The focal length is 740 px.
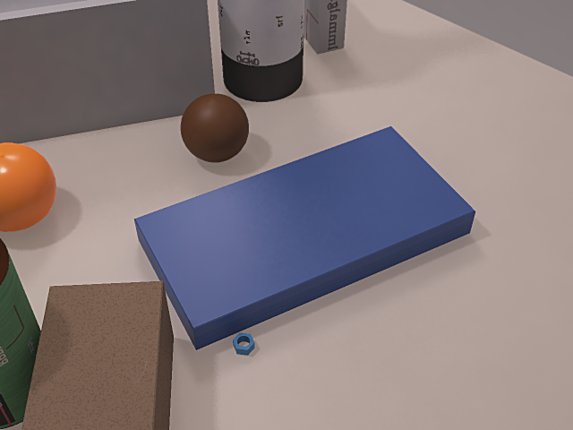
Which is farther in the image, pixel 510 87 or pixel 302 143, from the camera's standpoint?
pixel 510 87

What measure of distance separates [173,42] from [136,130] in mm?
89

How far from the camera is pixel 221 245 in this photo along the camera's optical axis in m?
0.53

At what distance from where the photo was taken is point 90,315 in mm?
438

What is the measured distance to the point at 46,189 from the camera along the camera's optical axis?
545mm

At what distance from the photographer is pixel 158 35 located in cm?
60.3

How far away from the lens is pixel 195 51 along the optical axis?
623 mm

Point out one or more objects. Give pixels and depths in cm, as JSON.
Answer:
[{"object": "ball", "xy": [214, 127], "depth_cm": 58.2}, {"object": "box", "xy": [298, 233], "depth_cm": 53.4}, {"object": "nut", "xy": [242, 339], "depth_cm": 49.7}]

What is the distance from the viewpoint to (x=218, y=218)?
1.785 ft

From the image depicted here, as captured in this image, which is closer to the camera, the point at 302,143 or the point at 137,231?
the point at 137,231

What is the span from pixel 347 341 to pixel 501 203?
0.601 ft

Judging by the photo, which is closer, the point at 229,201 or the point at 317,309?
the point at 317,309

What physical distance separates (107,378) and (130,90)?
302mm

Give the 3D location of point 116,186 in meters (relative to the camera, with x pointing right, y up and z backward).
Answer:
(-0.139, 0.023, -0.603)

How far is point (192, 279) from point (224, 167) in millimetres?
142

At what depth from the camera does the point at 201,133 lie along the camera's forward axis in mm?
584

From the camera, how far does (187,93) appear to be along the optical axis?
652 millimetres

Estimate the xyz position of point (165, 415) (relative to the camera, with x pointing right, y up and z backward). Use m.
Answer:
(-0.072, -0.119, -0.438)
